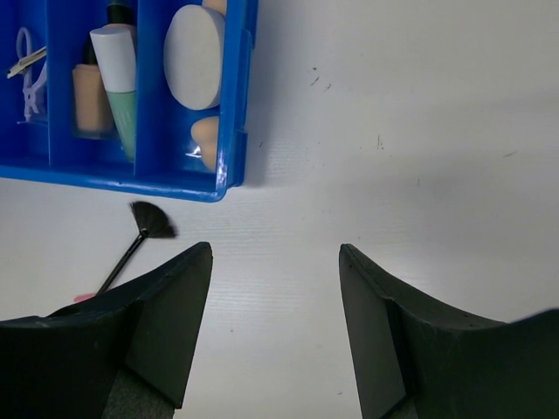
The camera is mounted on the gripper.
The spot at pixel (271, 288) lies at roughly 37.2 cm from the camera.
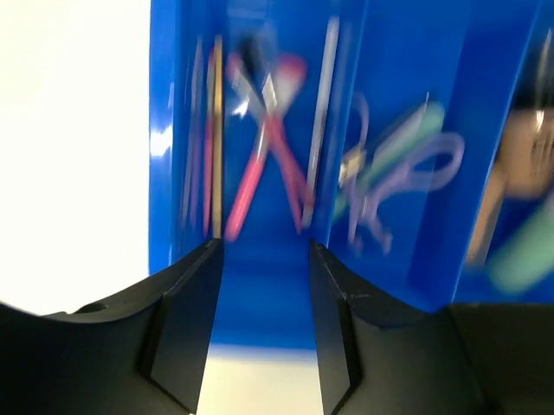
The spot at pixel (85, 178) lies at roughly 23.7 cm from the camera.
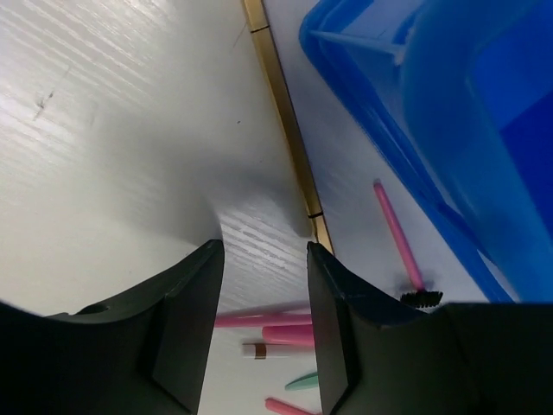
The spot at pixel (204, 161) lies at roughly 13.1 cm from the camera.
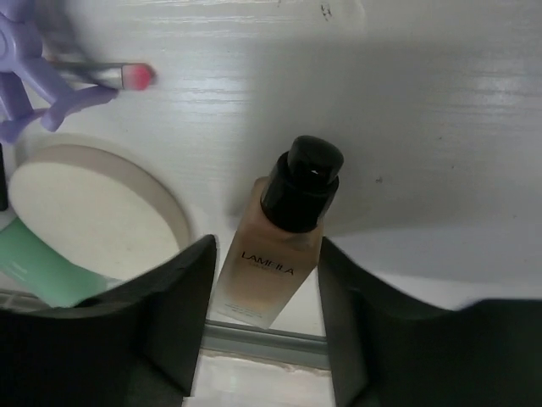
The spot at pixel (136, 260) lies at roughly 17.8 cm from the camera.
